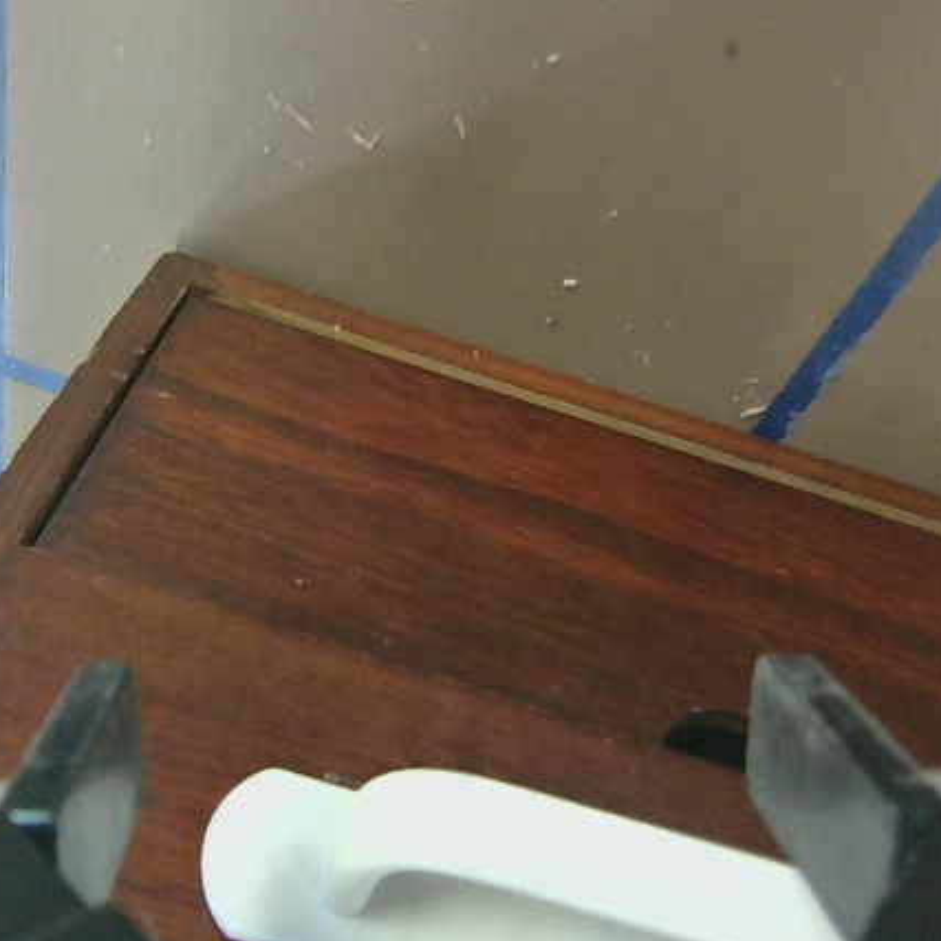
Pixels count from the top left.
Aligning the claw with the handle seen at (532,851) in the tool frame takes 1.5 centimeters right and 3.5 centimeters down.
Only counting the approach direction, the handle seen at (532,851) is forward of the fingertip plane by 0.5 centimeters.
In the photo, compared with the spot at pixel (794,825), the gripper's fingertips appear higher.
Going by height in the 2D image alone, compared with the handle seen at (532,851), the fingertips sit higher.
